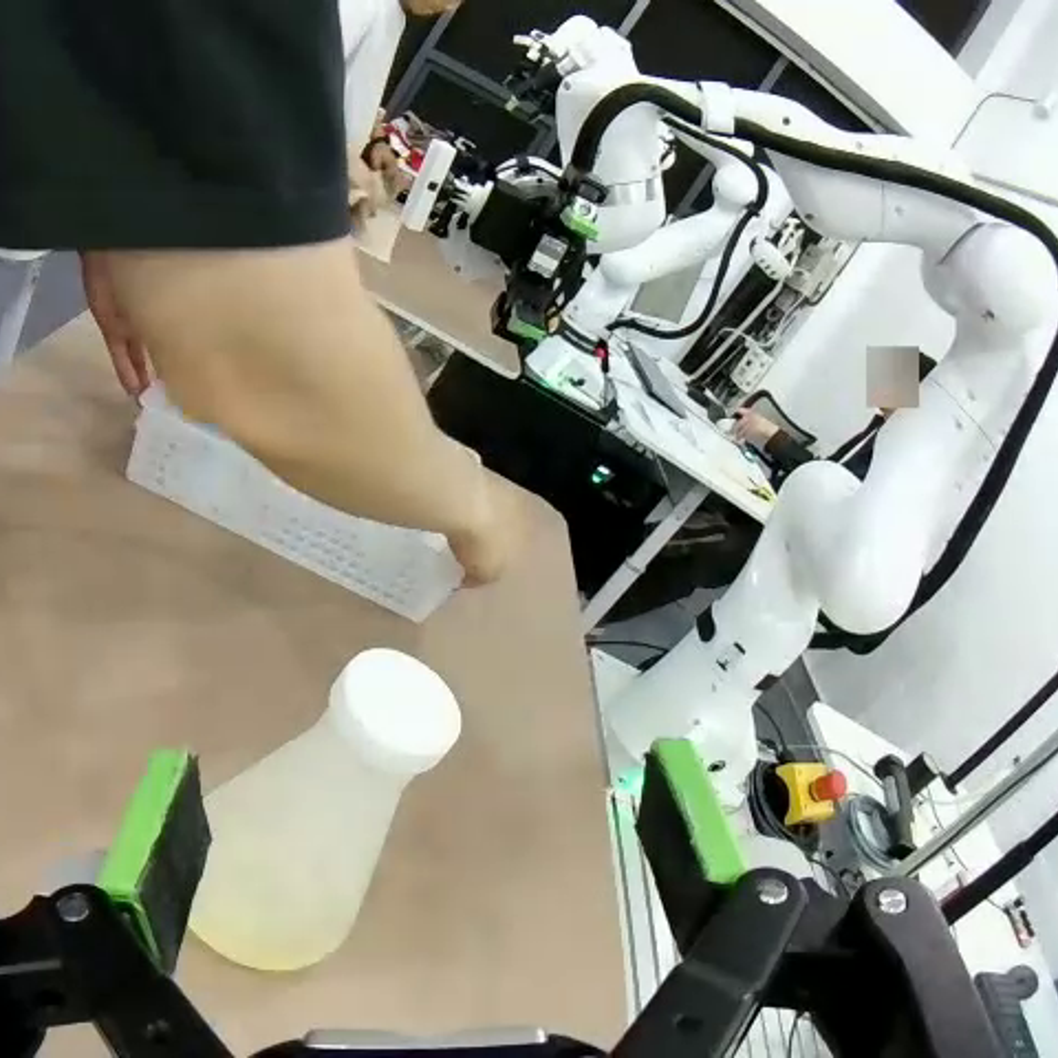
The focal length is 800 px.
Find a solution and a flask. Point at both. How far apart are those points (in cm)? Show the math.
Solution: at (254, 931), depth ≈ 33.8 cm
Flask: at (303, 845), depth ≈ 31.3 cm
Gap in the image plane ≈ 6.3 cm
Depth gap = 33.8 - 31.3 = 2.5 cm
Total distance = √(gap in the image plane² + depth gap²) = √(6.3² + 2.5²) = 6.8 cm
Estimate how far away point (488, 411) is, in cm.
217.3
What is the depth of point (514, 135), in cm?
414.3
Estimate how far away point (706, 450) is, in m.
2.08
